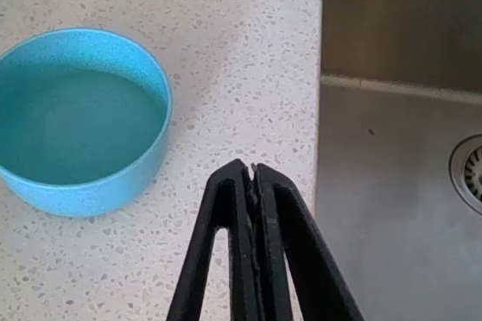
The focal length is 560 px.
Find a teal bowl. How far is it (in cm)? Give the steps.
Position in the image: (74, 97)
Endpoints: (72, 28), (72, 216)
Span in pixels = 216 - 28 = 188 px
Real span ≈ 12.3 cm
Distance = focal length · real span / span in pixels = 560 · 12.3 / 188 = 36.6 cm
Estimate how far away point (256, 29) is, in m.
0.43
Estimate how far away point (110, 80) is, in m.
0.39
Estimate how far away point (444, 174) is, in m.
0.63
